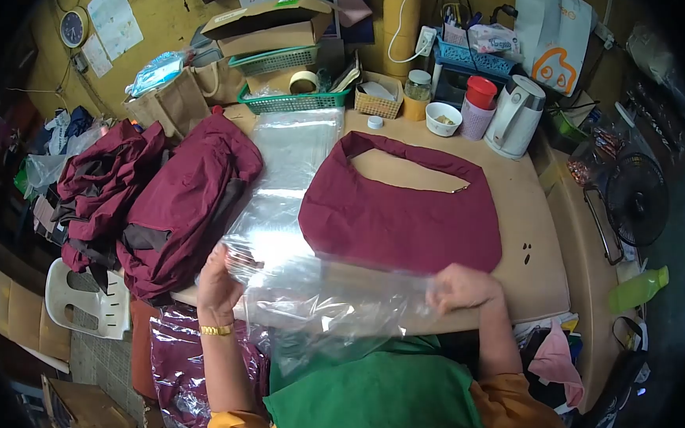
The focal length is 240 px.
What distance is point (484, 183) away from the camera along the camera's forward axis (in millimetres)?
456

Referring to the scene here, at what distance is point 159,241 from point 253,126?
433 millimetres

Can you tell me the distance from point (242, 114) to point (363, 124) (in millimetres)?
401

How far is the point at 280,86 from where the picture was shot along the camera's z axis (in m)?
0.790

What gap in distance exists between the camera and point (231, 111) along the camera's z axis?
0.718 m

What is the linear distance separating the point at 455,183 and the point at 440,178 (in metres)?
0.037

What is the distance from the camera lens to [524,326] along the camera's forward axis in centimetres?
38.6

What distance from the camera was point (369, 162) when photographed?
0.563 m

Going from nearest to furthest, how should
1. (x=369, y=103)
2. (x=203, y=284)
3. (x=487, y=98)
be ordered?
1. (x=203, y=284)
2. (x=487, y=98)
3. (x=369, y=103)

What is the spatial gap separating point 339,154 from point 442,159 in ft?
0.740

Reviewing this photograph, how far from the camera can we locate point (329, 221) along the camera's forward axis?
0.443 metres

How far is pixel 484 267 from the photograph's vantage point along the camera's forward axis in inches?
15.35

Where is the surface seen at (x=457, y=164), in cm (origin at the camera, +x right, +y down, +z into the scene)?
(25.3, -11.1, 48.3)

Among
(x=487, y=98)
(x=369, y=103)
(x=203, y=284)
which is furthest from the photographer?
(x=369, y=103)

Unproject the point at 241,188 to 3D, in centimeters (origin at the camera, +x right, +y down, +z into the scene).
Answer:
(-21.6, -5.5, 48.3)

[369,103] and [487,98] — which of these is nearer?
[487,98]

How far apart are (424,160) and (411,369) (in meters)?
0.421

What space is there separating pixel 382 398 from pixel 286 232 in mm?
361

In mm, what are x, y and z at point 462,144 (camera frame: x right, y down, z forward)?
(324, -191, 580)

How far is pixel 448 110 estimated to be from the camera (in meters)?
0.589

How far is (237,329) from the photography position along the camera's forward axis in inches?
21.53

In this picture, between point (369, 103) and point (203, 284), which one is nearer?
point (203, 284)
